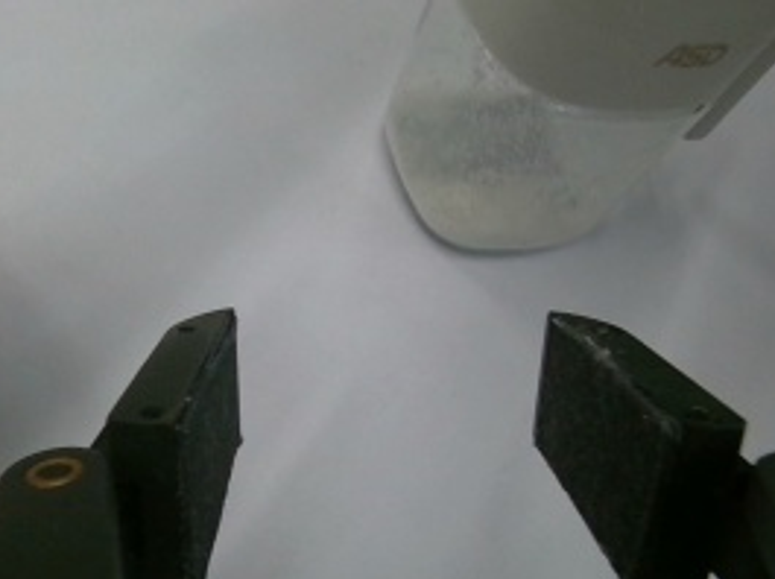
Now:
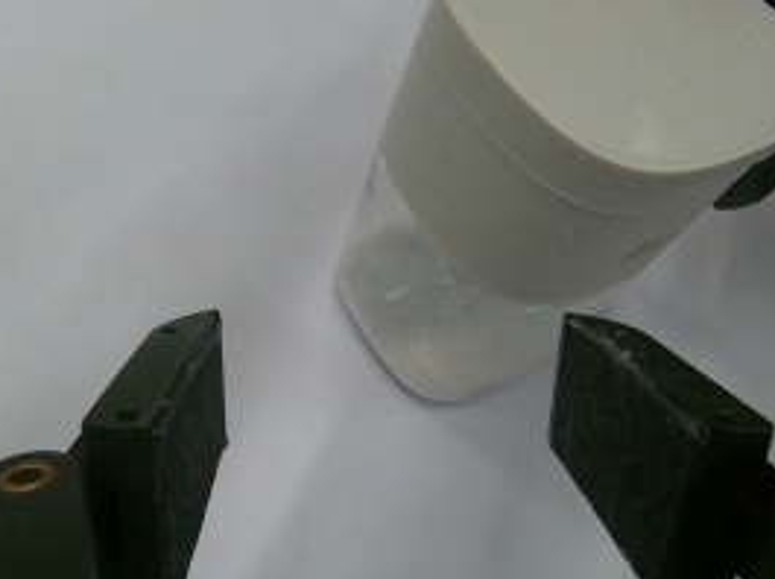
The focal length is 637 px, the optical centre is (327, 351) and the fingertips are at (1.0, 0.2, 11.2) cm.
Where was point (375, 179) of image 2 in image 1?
[428, 12]
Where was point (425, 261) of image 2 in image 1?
[477, 110]
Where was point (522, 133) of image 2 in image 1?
out of view
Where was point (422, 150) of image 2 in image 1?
out of view
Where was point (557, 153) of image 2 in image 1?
out of view
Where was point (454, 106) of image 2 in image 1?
out of view
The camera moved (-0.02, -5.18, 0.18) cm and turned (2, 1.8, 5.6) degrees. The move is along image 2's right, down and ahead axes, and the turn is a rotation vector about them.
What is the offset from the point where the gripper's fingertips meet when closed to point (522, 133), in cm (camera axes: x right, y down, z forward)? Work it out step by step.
Match in image 1: out of view, so can't triangulate
Depth by eye ≈ 13.7 cm
Right of the camera = (x - centre x) · depth / focal length = (522 - 327) · 13.7 / 637 = 4.2 cm
Down from the camera = (y - centre y) · depth / focal length = (133 - 351) · 13.7 / 637 = -4.7 cm
Offset = (right, down, depth) - fingertips = (4.2, -4.7, 13.7) - (1.0, 0.2, 11.2) = (3.2, -4.9, 2.5) cm
Between the fingers? no
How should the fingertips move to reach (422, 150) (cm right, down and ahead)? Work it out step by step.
Match in image 1: out of view, so can't triangulate
Depth by eye ≈ 15.6 cm
Right of the camera = (x - centre x) · depth / focal length = (422 - 327) · 15.6 / 637 = 2.3 cm
Down from the camera = (y - centre y) · depth / focal length = (150 - 351) · 15.6 / 637 = -4.9 cm
Offset = (right, down, depth) - fingertips = (2.3, -4.9, 15.6) - (1.0, 0.2, 11.2) = (1.3, -5.1, 4.4) cm
Between the fingers? no
